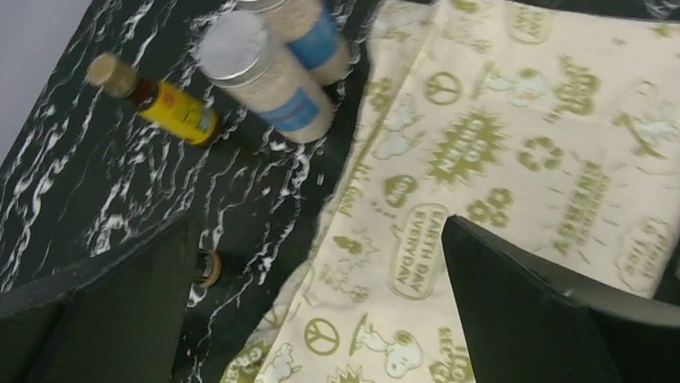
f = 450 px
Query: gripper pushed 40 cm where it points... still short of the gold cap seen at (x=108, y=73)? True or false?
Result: false
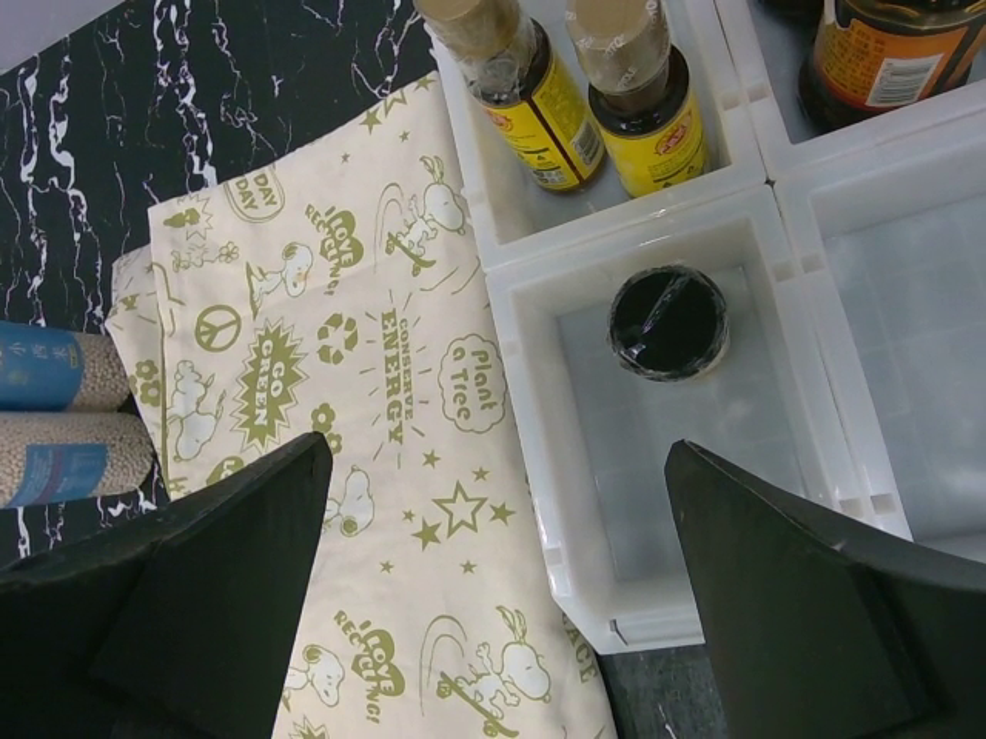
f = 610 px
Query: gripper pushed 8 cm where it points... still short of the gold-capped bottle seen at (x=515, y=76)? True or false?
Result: true
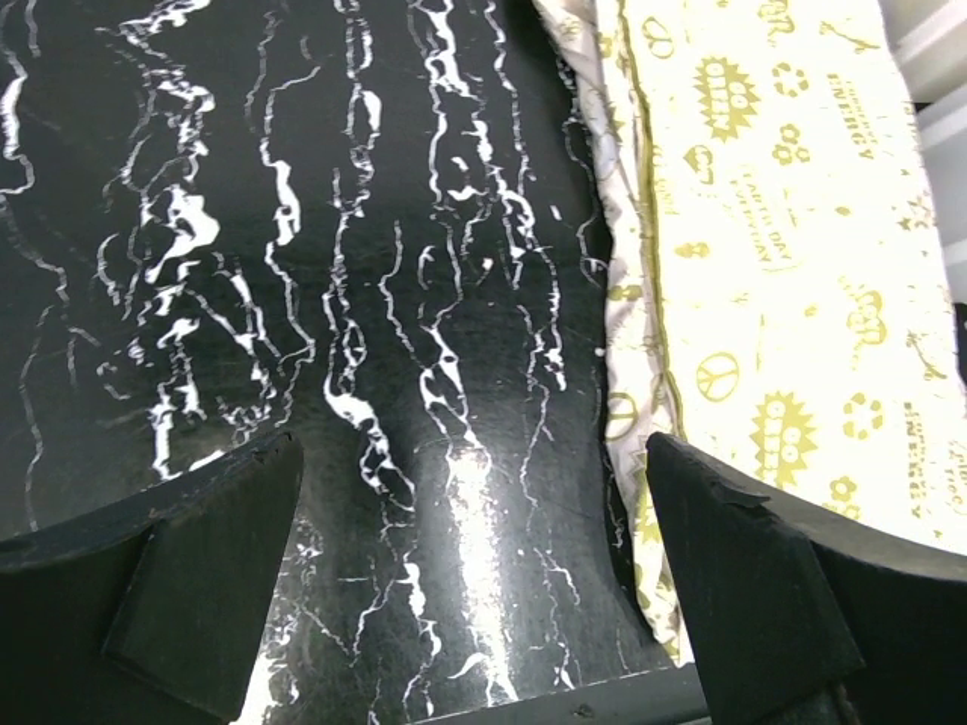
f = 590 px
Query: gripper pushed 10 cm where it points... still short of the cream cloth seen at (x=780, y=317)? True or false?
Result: true
